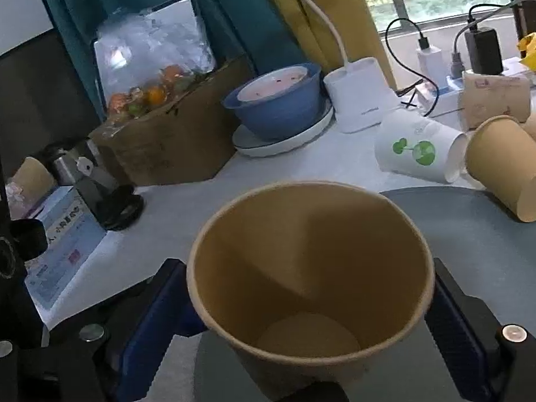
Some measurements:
1. Pushed sideways the short way to the frame's border, which border does the cardboard box at 182,142 hit, left or right?
left
2. To slide the cardboard box at 182,142 toward the centre of the photo, which side of it should you push on, left or right?
left
3. If the white desk lamp were shoved to the right across the picture, would it head toward the edge or the middle?
the edge
